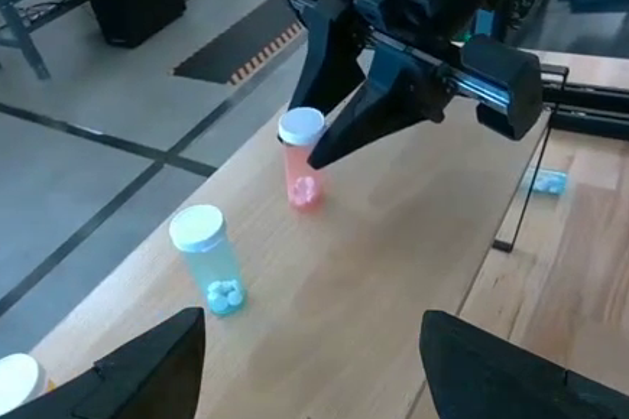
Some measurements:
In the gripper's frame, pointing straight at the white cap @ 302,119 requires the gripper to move up.
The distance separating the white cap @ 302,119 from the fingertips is 19.4 centimetres.
